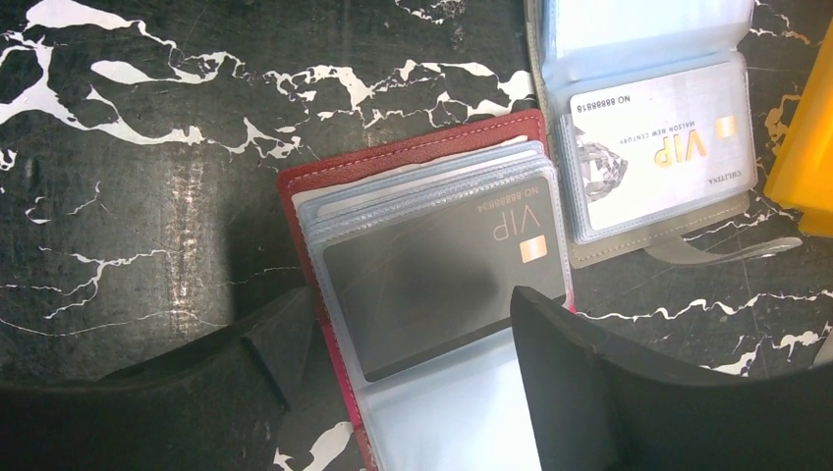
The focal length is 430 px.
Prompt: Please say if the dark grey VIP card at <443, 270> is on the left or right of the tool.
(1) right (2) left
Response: 1

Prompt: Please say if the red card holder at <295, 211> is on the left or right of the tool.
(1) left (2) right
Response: 1

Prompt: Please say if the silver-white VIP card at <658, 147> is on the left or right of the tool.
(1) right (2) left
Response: 1

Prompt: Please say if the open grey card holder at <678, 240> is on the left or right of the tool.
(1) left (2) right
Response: 2

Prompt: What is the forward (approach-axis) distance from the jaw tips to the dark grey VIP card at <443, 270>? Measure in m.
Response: 0.008 m

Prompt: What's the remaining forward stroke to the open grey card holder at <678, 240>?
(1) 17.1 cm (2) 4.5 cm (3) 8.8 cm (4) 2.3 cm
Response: 2

